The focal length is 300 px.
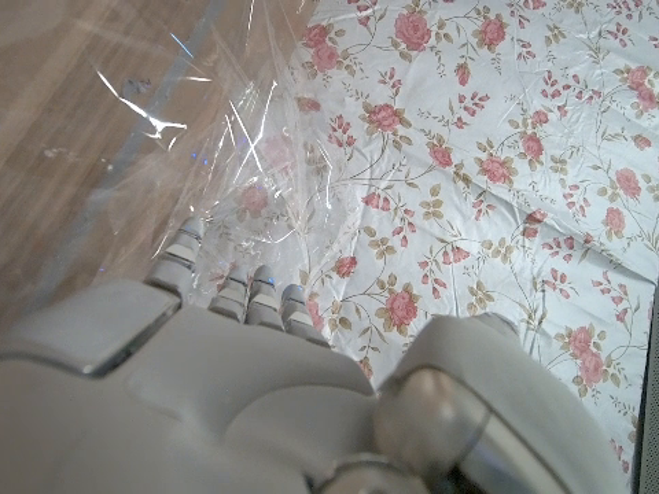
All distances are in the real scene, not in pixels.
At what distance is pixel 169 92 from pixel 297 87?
1.217 feet

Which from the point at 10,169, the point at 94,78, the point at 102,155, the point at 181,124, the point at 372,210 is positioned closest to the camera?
the point at 10,169

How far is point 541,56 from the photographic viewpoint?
71.7cm

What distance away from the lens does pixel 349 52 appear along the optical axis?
60.9 cm

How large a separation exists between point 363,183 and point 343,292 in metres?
0.189

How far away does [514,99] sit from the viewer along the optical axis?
682 mm

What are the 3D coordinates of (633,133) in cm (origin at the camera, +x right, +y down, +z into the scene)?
(65.1, -22.4, 73.8)

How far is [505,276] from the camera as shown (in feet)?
1.998

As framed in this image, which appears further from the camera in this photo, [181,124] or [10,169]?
[181,124]

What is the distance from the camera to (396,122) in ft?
1.978

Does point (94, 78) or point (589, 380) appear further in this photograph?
point (589, 380)

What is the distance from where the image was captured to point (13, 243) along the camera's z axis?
14.5cm

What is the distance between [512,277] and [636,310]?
265 mm

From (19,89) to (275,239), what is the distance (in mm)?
393

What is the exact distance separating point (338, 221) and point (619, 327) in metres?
0.577

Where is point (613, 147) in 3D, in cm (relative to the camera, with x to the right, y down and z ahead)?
(59.5, -19.4, 71.9)

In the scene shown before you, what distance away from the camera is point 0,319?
153mm

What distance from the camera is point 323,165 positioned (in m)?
0.555

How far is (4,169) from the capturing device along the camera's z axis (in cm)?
12.9

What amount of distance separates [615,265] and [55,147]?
2.905 ft

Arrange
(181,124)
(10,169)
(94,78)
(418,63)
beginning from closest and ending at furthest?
(10,169), (94,78), (181,124), (418,63)

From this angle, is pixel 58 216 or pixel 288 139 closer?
pixel 58 216

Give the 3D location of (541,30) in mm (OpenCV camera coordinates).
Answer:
(455, -434, 730)
